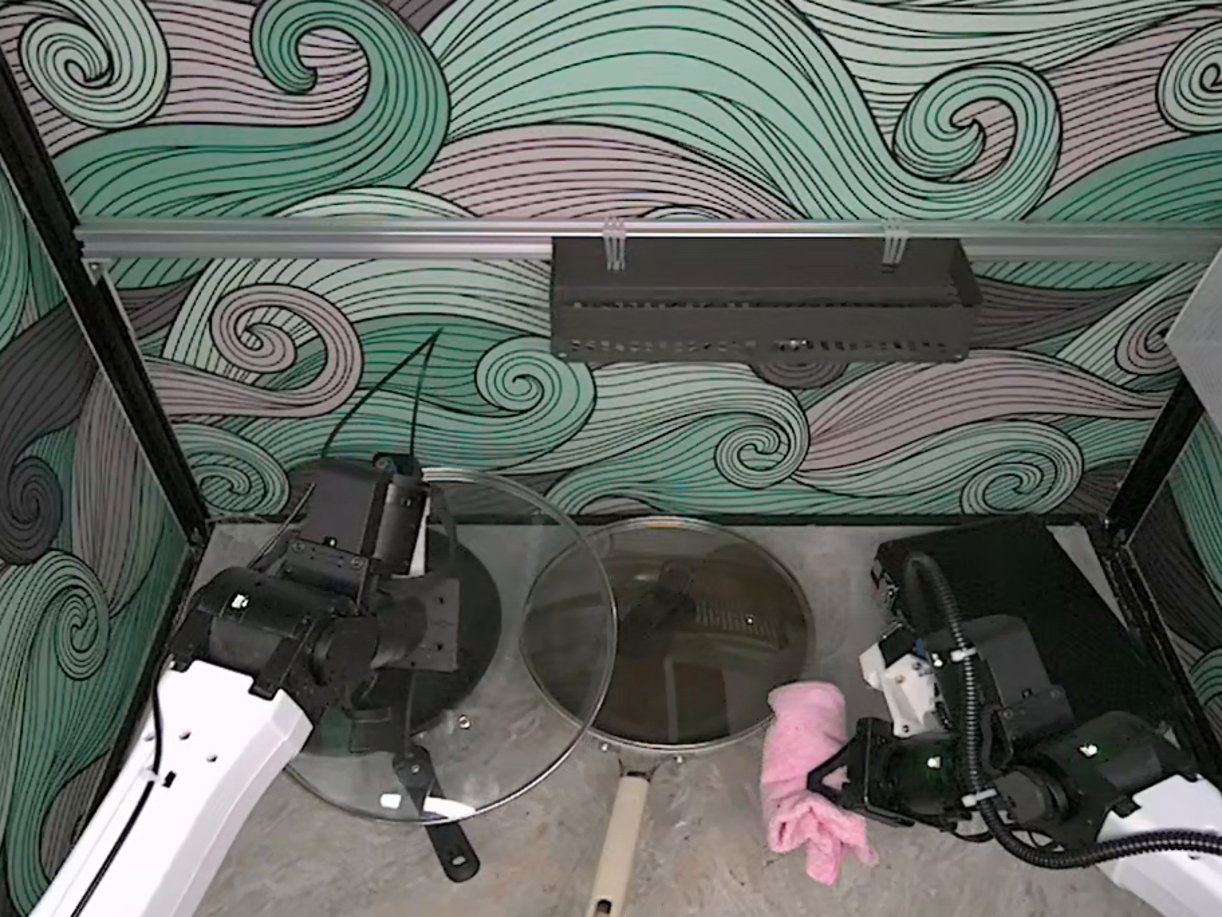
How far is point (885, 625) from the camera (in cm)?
111.8
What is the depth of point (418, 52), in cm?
85.9
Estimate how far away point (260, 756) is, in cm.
47.4
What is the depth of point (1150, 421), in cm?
116.1
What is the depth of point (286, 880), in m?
0.93
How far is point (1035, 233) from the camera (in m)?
0.97
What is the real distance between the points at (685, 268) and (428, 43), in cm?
30.4
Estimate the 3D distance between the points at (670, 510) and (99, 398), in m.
0.68
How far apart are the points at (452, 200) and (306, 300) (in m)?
0.20
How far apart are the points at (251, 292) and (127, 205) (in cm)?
13.6
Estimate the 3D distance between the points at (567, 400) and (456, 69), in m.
0.38
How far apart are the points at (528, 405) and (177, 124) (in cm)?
44.9
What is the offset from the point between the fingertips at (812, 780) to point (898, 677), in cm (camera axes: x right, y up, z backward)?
5.6, 8.8, 4.7
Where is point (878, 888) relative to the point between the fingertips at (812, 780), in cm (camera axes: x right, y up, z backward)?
8.8, -12.5, -12.8
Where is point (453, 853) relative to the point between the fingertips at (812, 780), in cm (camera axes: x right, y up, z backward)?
-29.8, -6.7, -3.2
